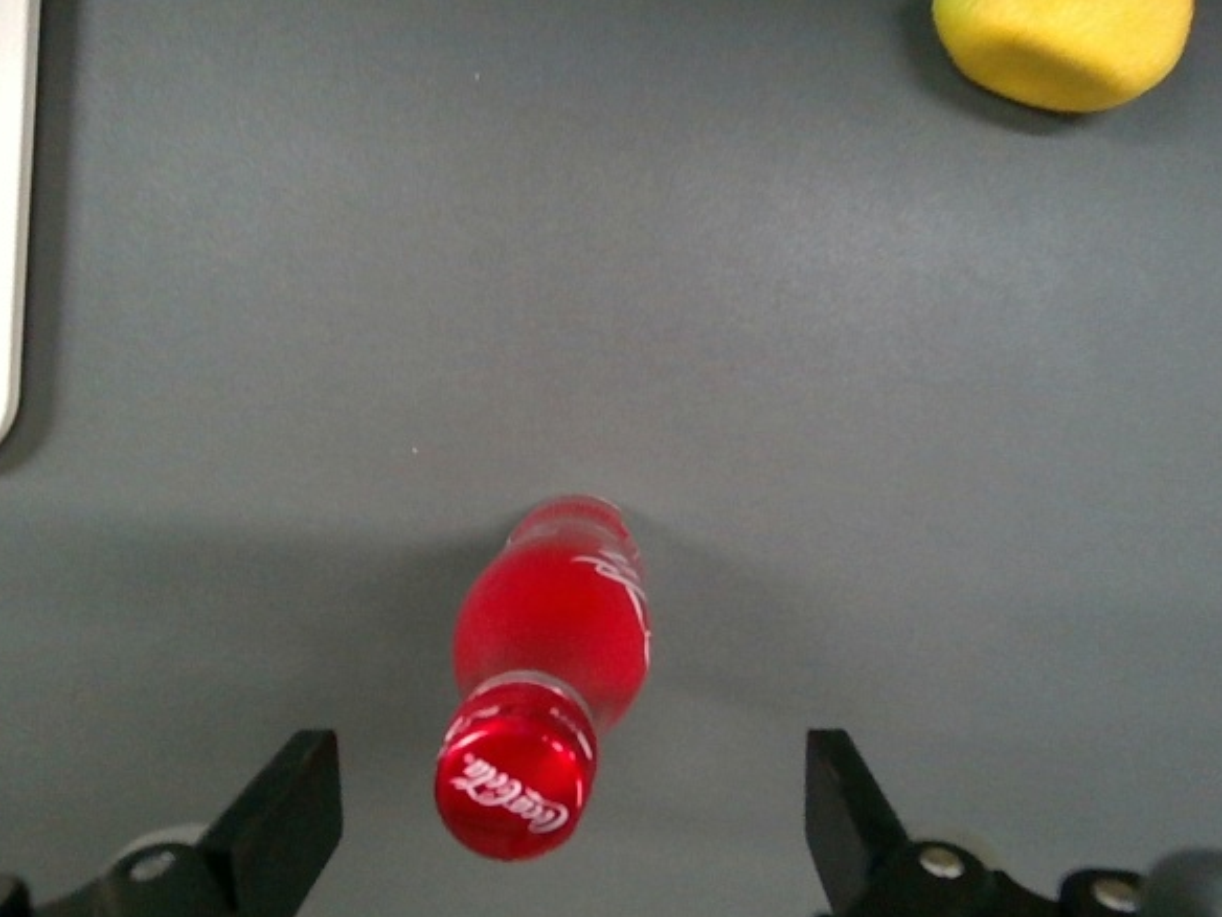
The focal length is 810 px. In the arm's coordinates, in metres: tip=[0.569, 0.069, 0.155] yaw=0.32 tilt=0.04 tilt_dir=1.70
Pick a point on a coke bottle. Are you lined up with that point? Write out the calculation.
Coke bottle: at (547, 652)
Where the gripper would land: (563, 745)
Error right in the image ≈ -0.004 m
Error up in the image ≈ 0.013 m
Image right, in the arm's axes = (cos(yaw), sin(yaw)) = (cos(0.32), sin(0.32)) = (0.949, 0.315)
Image up, in the arm's axes = (-sin(yaw), cos(yaw)) = (-0.315, 0.949)
Move = error right × image right + error up × image up = -0.004 × (0.949, 0.315) + 0.013 × (-0.315, 0.949) = (-0.008, 0.011) m
Goal = tip + move = (0.569, 0.069) + (-0.008, 0.011) = (0.561, 0.080) m
Length of the move = √((-0.008)² + 0.011²) = 0.014 m
Lined up (within 0.02 m)? 0.014 < 0.02, so yes
